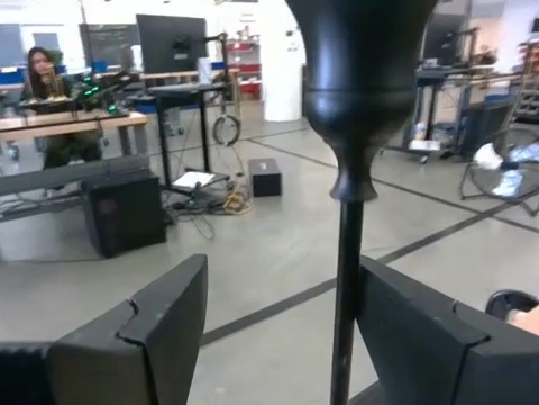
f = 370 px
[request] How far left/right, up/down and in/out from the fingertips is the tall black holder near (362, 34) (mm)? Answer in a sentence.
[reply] The arm brings its fingertips to the tall black holder near (362, 34) by translating the gripper 14 mm to the right, 63 mm up and 14 mm back.
